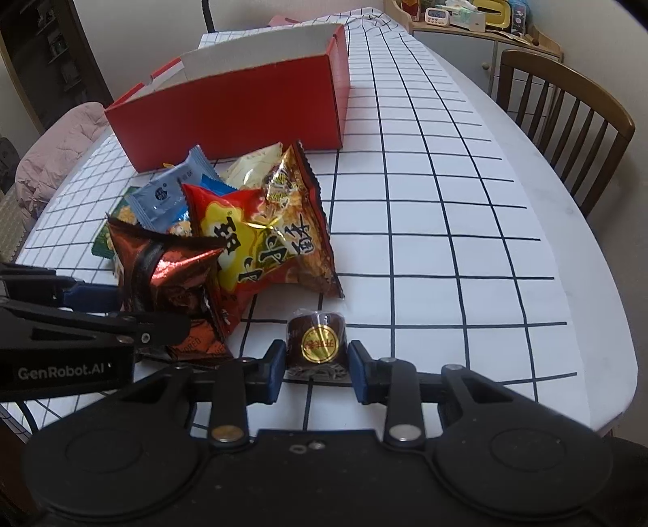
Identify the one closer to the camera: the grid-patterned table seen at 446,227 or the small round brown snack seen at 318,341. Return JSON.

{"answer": "small round brown snack"}

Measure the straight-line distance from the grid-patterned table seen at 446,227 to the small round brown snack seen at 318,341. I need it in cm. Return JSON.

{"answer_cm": 14.8}

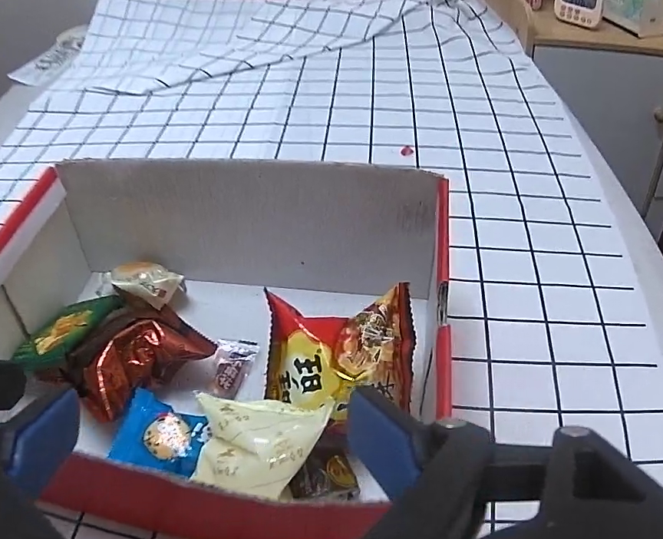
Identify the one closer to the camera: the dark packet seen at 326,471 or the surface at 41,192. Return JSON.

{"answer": "dark packet seen at 326,471"}

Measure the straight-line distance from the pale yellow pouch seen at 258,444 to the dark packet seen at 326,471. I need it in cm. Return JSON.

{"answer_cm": 5.2}

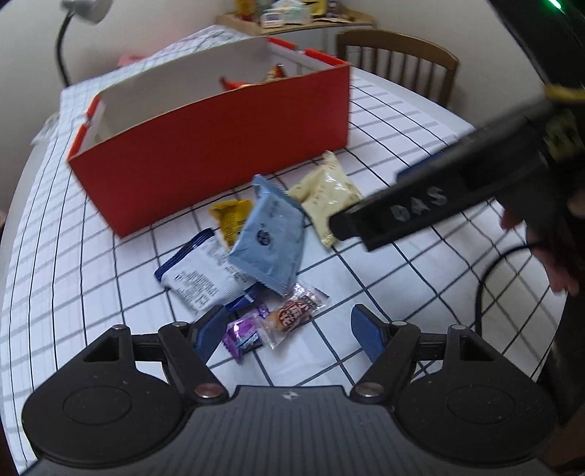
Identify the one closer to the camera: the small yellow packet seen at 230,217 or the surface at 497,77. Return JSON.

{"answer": "small yellow packet seen at 230,217"}

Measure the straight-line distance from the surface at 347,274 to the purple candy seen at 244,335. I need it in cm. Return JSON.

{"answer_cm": 9.2}

